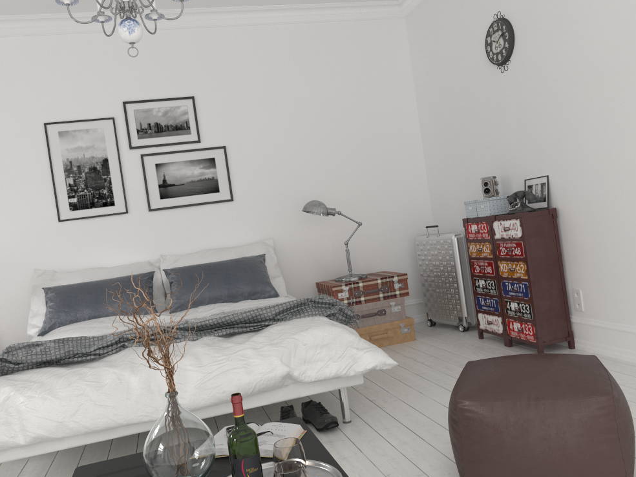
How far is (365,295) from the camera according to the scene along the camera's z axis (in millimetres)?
4583

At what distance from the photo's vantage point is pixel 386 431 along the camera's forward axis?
2.78 meters

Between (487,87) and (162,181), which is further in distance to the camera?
(162,181)

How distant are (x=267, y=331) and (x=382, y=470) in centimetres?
93

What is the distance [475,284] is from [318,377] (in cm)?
205

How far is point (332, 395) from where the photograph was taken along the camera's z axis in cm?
350

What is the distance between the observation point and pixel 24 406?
97.7 inches

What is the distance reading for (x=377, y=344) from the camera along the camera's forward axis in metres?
4.60

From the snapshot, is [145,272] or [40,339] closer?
[40,339]

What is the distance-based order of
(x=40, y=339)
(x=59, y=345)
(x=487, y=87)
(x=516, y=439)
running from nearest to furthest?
(x=516, y=439) → (x=59, y=345) → (x=40, y=339) → (x=487, y=87)

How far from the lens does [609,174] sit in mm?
3307

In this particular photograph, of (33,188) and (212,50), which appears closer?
(33,188)

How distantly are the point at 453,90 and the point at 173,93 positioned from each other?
7.81ft

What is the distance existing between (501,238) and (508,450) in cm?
225

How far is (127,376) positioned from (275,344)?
704 mm

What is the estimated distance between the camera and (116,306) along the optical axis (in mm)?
4119

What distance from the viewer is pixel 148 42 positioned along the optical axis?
4869 millimetres

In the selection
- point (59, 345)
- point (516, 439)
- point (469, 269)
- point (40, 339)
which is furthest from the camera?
point (469, 269)

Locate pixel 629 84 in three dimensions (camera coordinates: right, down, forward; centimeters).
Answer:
(167, -83, 309)

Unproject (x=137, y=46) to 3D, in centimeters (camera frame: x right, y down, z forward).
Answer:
(-153, -162, 484)

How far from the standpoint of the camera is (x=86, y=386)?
257 centimetres

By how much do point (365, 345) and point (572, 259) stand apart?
1691 mm

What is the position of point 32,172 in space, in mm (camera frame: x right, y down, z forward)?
(-2304, -535, 4613)
